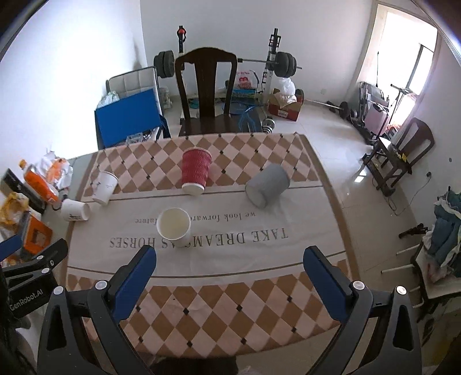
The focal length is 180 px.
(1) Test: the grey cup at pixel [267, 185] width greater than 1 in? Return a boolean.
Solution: true
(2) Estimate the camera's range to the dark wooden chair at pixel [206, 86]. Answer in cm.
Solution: roughly 104.7 cm
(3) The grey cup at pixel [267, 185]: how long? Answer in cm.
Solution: roughly 12.5 cm
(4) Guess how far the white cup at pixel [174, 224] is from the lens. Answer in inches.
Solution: roughly 15.4 in
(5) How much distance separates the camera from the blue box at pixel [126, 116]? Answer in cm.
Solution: roughly 95.7 cm
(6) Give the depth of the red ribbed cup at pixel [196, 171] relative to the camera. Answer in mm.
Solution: roughly 454 mm
